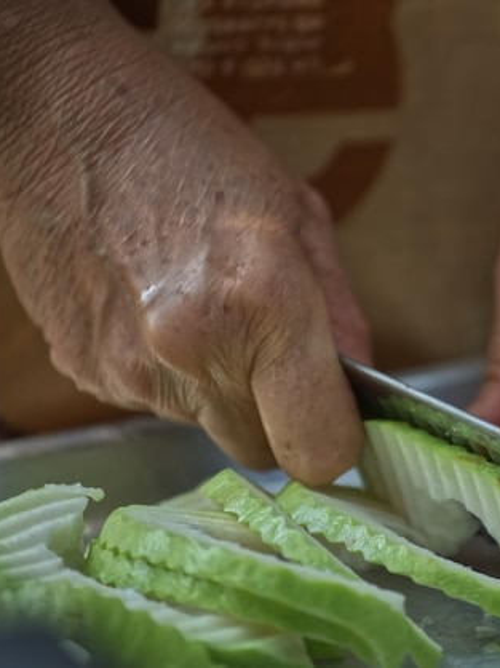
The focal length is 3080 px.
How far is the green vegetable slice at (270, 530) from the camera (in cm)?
76.0
